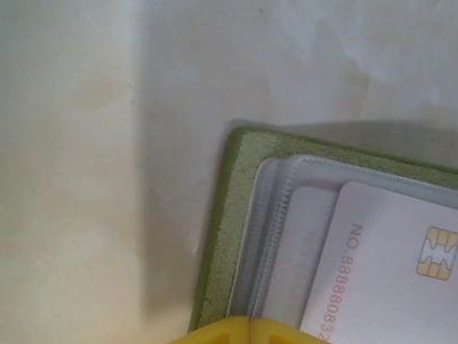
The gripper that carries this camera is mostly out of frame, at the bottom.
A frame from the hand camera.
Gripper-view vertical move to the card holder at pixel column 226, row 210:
Up
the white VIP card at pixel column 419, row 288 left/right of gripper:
Right
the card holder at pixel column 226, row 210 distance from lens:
4 in
